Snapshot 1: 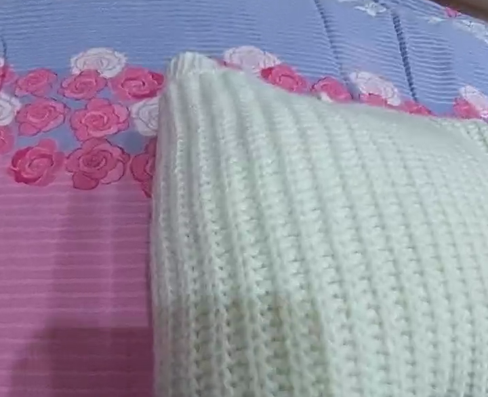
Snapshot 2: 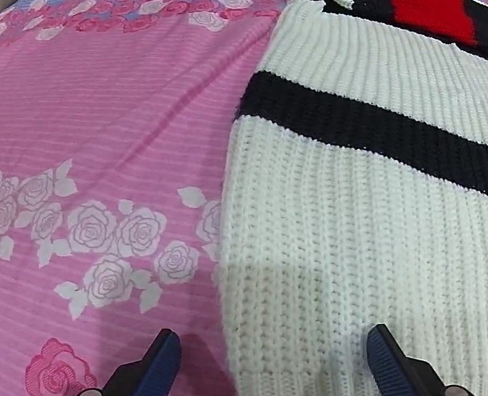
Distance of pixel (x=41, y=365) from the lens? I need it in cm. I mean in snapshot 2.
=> 10.6
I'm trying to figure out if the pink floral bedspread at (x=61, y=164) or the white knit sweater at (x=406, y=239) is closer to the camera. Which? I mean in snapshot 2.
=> white knit sweater
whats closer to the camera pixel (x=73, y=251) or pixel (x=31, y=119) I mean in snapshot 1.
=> pixel (x=73, y=251)
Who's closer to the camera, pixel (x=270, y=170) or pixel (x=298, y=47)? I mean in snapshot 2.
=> pixel (x=270, y=170)
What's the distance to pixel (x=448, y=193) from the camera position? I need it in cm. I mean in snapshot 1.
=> 13.4
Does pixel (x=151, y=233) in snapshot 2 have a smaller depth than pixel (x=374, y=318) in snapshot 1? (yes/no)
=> no
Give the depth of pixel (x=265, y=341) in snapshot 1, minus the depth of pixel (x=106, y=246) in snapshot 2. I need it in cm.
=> -3.9
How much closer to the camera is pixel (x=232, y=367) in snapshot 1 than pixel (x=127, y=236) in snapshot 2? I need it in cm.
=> 4.3
